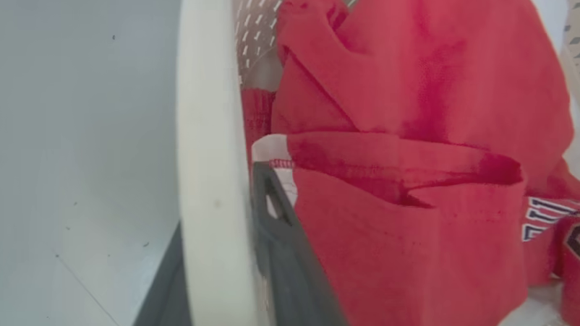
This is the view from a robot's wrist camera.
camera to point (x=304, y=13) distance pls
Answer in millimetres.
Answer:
166 millimetres
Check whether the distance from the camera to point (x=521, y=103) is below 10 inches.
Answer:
Yes
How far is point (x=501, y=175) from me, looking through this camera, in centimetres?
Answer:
17.7 centimetres
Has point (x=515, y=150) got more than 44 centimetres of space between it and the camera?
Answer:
No
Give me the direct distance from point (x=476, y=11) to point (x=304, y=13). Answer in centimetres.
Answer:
8.0 centimetres
